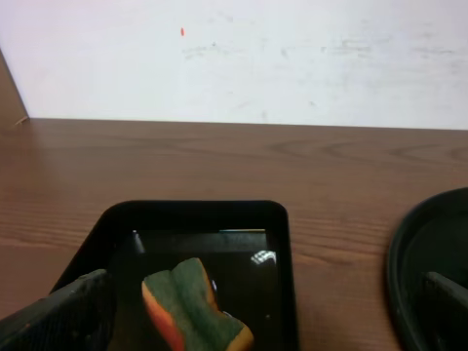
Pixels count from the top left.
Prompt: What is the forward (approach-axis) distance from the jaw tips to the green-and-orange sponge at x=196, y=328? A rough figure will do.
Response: Around 0.08m forward.

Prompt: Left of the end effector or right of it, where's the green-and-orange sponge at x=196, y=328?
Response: That's left.

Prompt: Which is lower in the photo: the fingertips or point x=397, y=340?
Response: Point x=397, y=340 is lower in the photo.

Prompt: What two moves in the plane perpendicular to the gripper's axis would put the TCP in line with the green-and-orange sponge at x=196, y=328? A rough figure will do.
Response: It's 0.05m left and 0.12m down in the gripper's frame.

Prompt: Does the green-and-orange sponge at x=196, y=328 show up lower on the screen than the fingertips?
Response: Yes.

